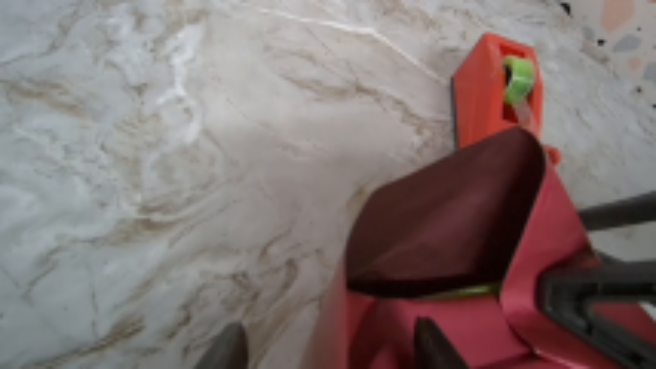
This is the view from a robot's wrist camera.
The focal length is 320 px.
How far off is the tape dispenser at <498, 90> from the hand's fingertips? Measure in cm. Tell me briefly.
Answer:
About 27.6 centimeters from the tape dispenser at <498, 90>.
